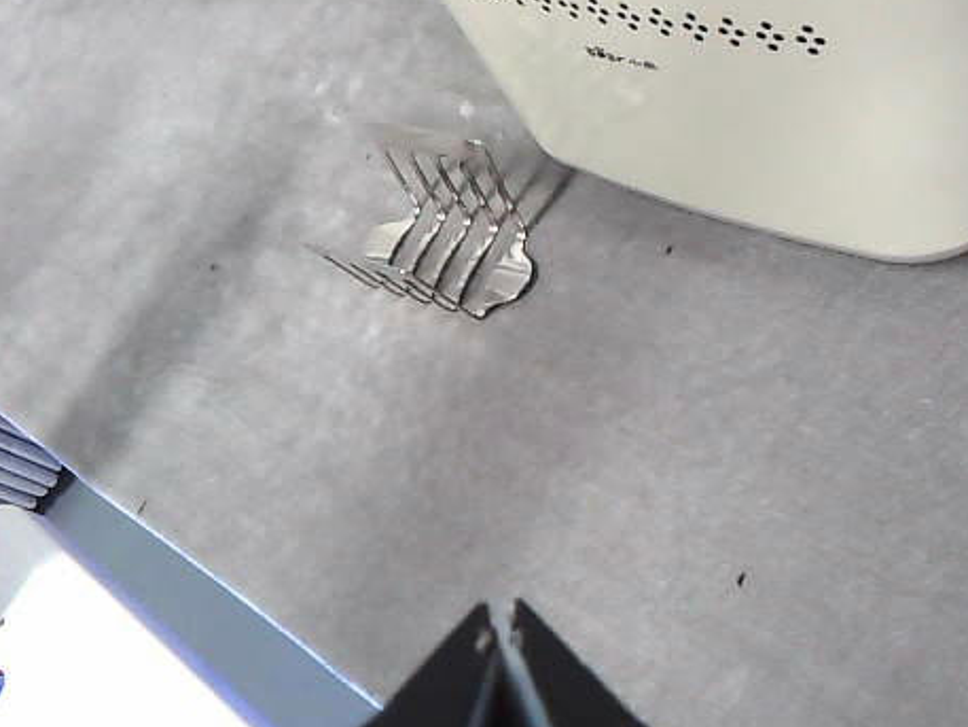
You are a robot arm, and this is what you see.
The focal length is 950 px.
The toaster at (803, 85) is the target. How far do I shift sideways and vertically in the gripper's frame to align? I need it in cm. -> right: 9.8, up: 6.7
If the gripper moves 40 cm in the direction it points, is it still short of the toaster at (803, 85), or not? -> No.
